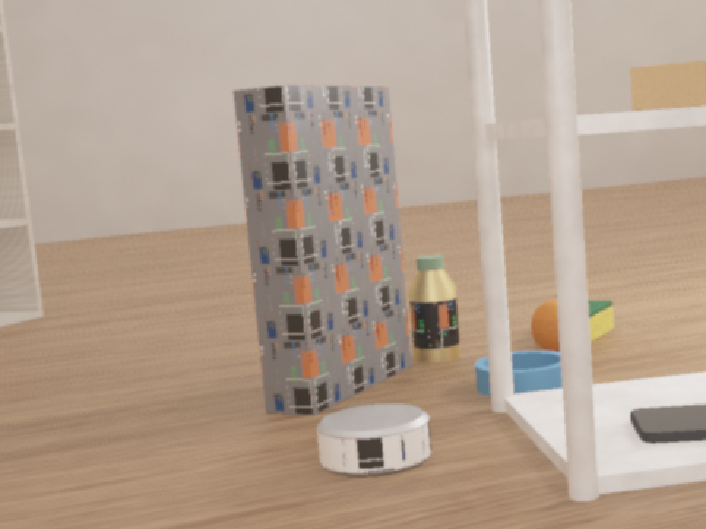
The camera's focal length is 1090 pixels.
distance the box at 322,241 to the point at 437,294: 20.0 cm.
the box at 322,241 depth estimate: 100.4 cm.
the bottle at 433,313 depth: 115.9 cm.
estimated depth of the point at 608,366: 107.3 cm.
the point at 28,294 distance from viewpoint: 179.8 cm.
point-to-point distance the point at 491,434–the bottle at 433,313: 30.3 cm.
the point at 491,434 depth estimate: 87.0 cm.
